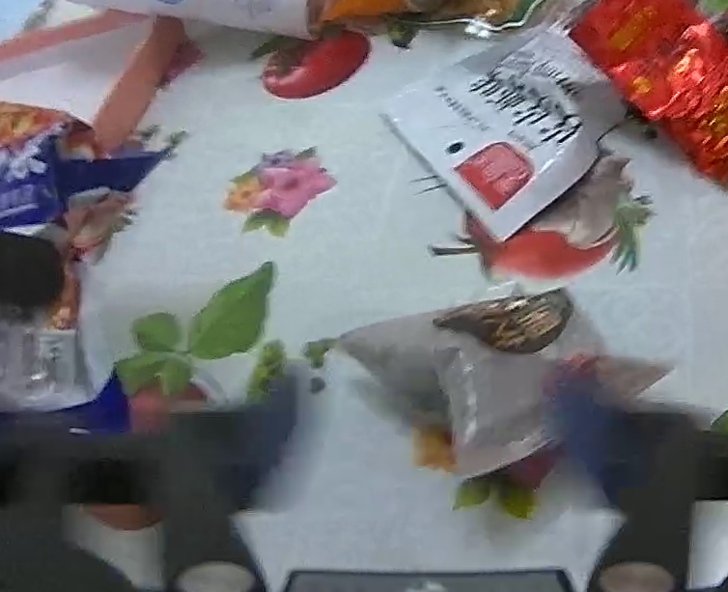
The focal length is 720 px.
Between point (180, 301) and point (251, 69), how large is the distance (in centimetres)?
18.3

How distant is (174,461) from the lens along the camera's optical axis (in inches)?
3.21

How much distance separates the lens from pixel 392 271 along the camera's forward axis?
0.978 ft

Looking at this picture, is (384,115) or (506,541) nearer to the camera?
(506,541)

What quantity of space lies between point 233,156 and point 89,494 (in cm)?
31.6

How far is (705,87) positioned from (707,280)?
0.301 ft

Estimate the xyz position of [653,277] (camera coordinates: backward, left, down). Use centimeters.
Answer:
(-25.7, -11.0, -0.5)

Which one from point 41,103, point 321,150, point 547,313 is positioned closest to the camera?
point 547,313

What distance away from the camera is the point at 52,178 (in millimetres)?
209

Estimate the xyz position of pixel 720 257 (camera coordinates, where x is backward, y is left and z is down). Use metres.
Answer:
(-0.252, -0.137, -0.012)

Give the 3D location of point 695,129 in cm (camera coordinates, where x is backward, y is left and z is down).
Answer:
(-27.5, -14.1, -6.8)

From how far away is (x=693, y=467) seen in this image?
0.249ft

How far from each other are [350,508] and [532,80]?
206 mm

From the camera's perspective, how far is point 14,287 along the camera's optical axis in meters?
0.174

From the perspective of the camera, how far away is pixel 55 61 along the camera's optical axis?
1.720 feet

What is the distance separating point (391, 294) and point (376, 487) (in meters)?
0.084

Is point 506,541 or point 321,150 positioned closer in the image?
point 506,541

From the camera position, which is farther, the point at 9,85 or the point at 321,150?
the point at 9,85

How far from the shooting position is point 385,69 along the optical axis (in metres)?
0.390

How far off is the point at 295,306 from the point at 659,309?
14.7 centimetres

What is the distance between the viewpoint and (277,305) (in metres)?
0.304

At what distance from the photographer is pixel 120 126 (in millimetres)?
415

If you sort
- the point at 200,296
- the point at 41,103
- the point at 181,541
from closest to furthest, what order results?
the point at 181,541
the point at 200,296
the point at 41,103
